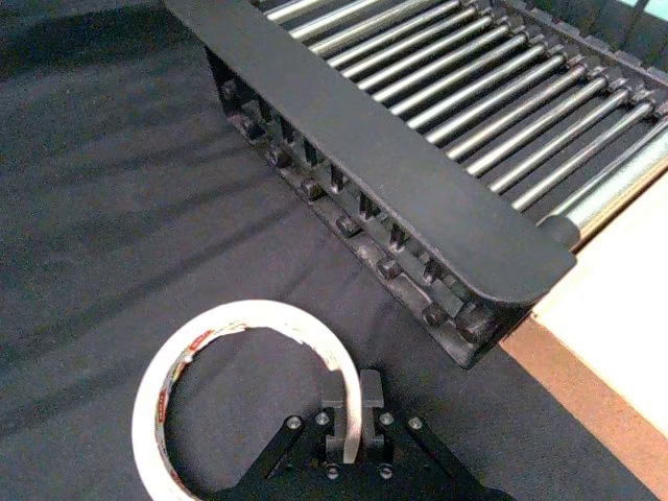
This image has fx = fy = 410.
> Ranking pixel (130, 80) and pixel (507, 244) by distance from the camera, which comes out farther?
pixel (130, 80)
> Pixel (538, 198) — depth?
0.225 metres
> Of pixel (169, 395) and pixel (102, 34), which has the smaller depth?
pixel (169, 395)
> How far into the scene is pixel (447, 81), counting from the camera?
0.271 metres
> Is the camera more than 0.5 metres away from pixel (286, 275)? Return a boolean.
false
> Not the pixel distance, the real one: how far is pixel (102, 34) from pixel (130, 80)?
0.074 metres
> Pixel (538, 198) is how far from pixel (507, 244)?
0.129 metres
